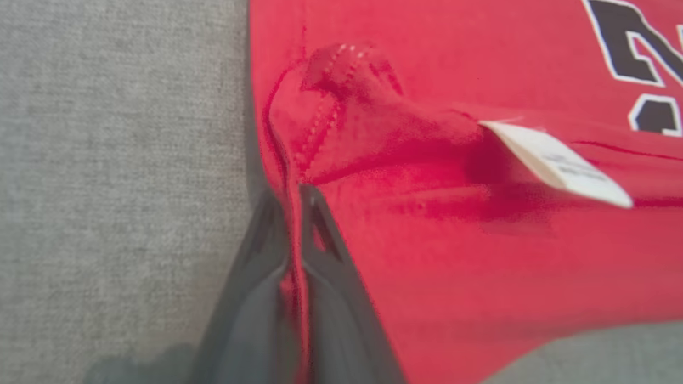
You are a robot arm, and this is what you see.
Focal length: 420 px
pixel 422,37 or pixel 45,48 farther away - pixel 422,37
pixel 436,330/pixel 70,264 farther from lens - pixel 436,330
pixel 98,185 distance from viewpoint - 9.6 cm
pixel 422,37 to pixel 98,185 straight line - 11.0 cm
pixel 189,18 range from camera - 11.5 cm
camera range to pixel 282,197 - 9.4 cm
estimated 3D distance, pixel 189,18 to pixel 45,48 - 3.9 cm
